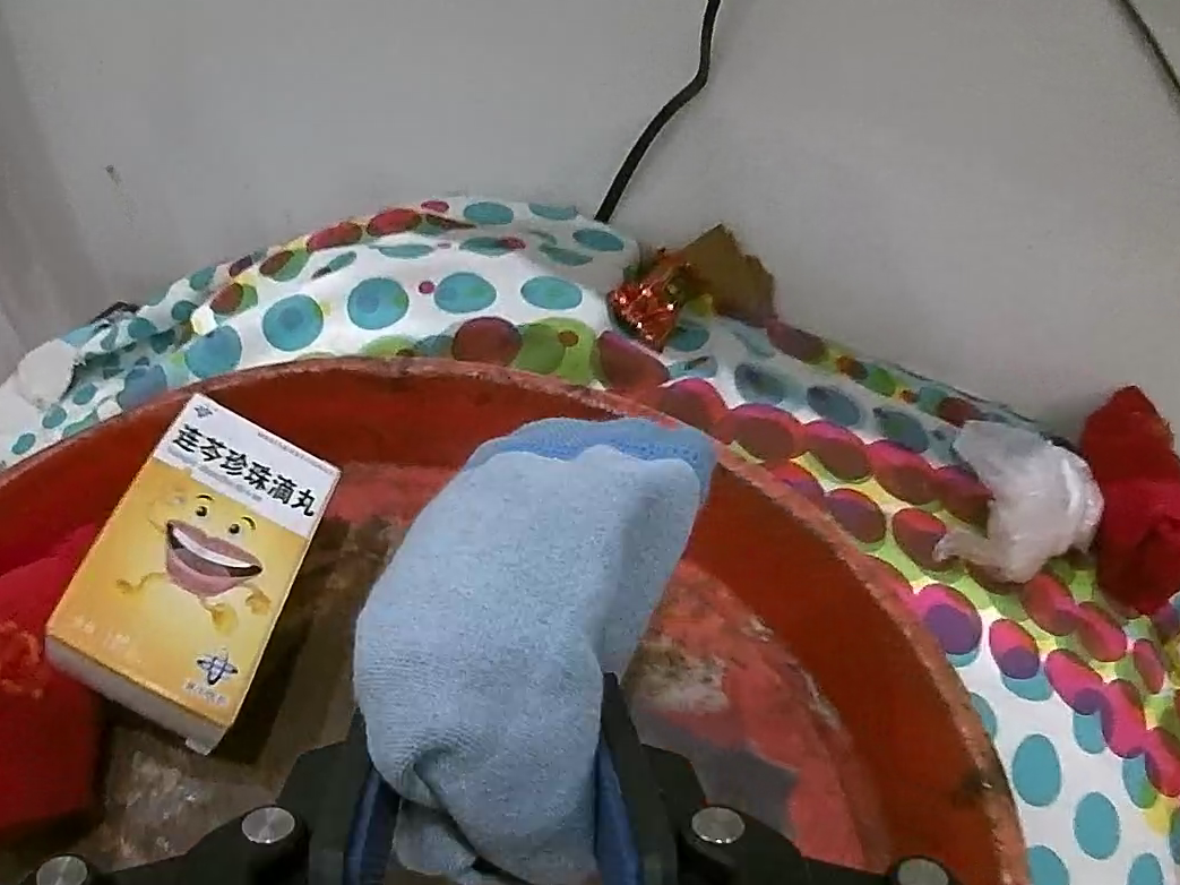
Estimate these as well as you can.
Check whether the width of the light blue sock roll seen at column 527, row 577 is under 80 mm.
yes
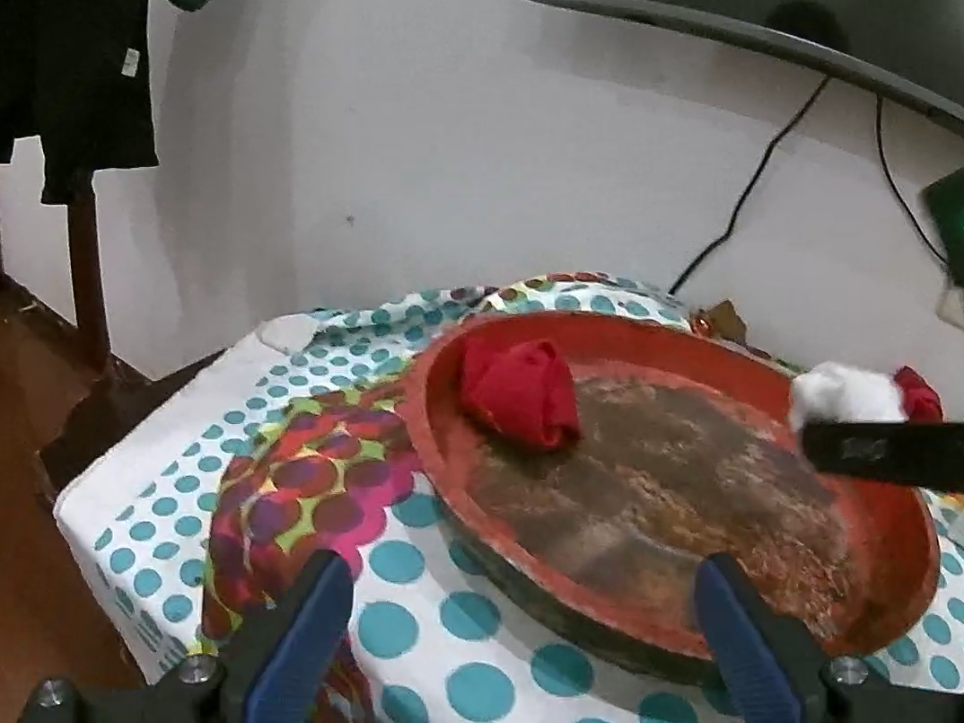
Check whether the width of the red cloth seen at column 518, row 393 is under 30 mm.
no
